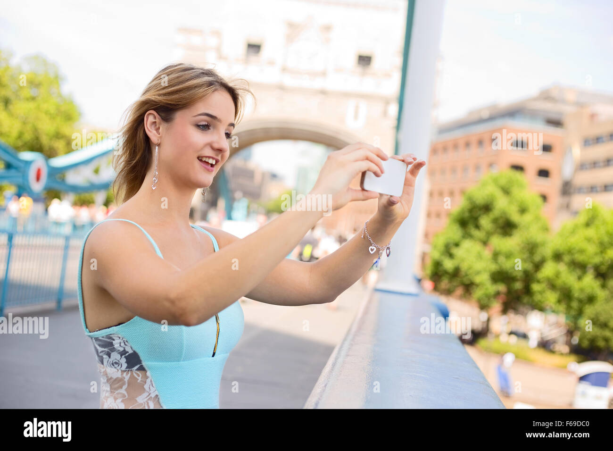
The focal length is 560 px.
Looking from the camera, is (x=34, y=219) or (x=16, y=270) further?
(x=34, y=219)

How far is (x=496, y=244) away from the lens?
1249 inches

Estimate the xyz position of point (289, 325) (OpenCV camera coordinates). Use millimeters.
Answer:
(-249, 1448, 8078)

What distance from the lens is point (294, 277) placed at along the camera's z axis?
162 cm

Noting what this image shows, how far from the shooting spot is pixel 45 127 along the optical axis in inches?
1179

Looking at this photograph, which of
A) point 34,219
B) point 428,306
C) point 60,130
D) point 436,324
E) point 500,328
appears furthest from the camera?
point 500,328

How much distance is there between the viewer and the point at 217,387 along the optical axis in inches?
57.0

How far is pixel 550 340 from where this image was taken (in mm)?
36719

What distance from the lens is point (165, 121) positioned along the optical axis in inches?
53.9

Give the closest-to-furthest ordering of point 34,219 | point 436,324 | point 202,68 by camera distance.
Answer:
point 202,68 < point 436,324 < point 34,219

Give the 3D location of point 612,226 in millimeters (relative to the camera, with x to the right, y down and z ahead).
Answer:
(15750, 36, 28750)

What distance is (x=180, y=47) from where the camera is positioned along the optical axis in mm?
27234

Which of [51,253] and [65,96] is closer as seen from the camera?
[51,253]

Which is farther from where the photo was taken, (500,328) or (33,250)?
(500,328)

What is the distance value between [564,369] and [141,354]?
31.2 meters

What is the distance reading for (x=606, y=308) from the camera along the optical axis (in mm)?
28016

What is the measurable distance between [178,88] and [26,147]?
3271 cm

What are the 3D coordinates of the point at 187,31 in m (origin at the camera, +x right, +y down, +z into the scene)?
(-5.72, -9.36, 26.97)

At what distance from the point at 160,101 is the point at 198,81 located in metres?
0.10

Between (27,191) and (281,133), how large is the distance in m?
14.6

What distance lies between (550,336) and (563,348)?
327cm

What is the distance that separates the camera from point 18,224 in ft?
40.5

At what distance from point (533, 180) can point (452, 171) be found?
9.96m
